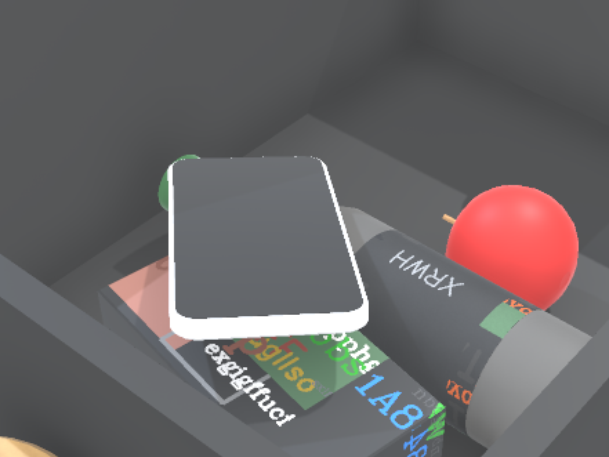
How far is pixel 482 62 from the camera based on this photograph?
2.284 feet

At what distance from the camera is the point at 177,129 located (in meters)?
0.59

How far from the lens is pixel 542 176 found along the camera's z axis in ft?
2.04

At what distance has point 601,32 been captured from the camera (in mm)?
625

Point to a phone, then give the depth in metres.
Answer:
(258, 250), 0.443 metres

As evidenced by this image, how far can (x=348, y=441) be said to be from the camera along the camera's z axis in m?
0.40

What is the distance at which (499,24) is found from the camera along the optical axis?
67.2 cm

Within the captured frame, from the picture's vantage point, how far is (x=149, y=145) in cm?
57.6
